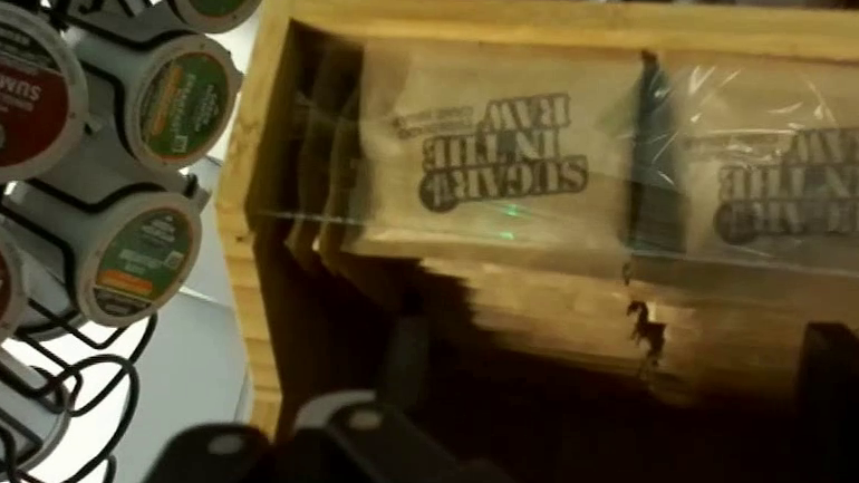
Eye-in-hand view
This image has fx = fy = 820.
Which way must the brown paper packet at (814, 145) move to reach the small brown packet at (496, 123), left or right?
Left.
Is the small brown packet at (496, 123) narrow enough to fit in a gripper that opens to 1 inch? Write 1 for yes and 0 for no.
0
